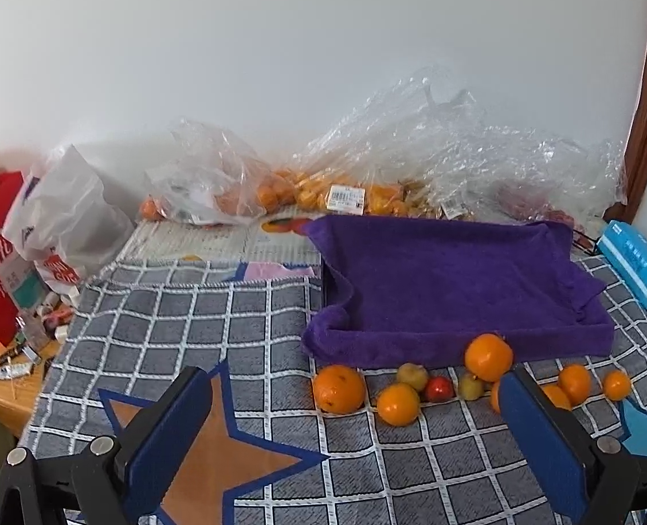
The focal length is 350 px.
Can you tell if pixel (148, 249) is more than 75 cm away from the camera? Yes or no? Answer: No
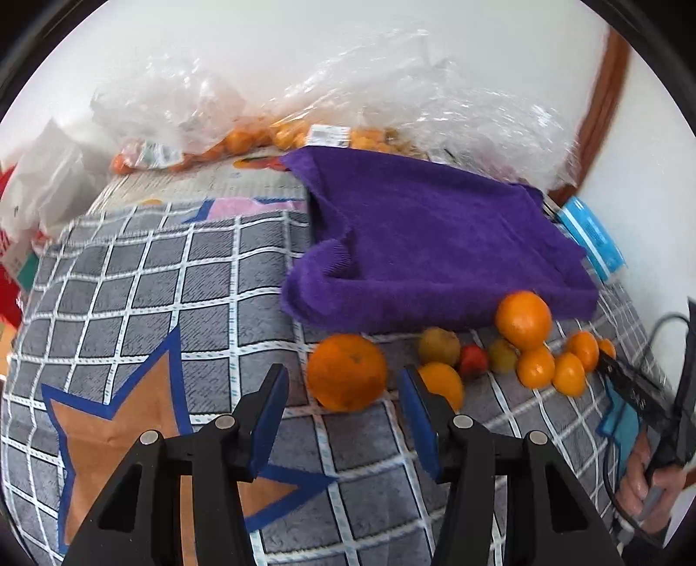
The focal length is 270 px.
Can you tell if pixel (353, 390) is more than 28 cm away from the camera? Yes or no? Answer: No
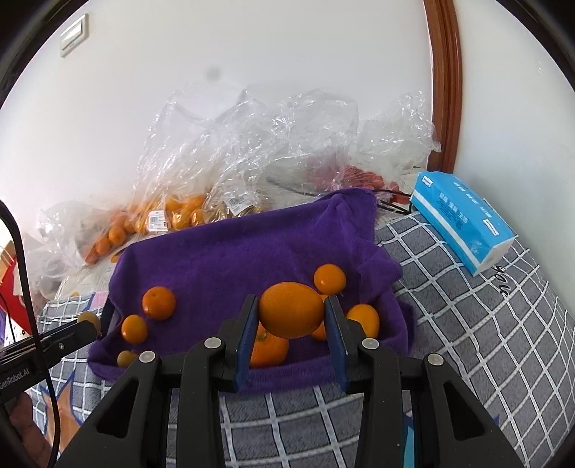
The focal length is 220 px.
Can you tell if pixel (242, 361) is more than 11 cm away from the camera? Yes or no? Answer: No
